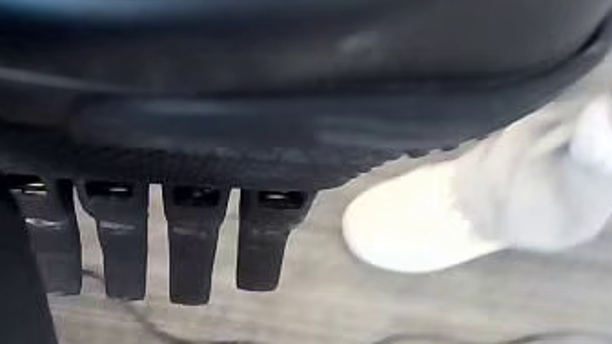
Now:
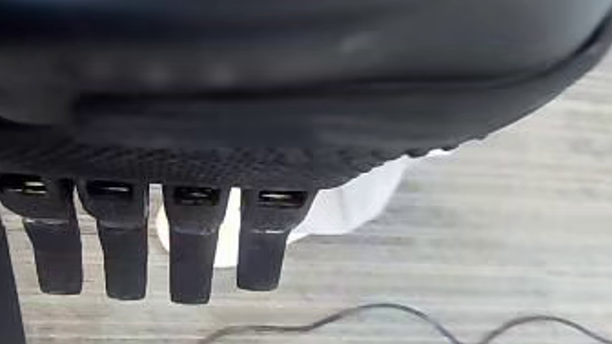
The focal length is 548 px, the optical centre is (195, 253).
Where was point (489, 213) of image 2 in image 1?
out of view
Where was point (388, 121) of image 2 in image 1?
on the gripper
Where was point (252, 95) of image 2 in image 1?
on the gripper
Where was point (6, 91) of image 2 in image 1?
on the gripper
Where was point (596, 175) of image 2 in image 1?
out of view
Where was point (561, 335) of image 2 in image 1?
out of view
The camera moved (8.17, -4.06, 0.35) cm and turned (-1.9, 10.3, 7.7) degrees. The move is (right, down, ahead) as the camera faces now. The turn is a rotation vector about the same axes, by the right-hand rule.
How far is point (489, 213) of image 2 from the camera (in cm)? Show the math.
Same point in image 1: out of view, so can't triangulate
Depth ≈ 66.2 cm
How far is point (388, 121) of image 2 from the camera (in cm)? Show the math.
Same point in image 1: it moves with the camera, so can't triangulate
Depth ≈ 7.0 cm
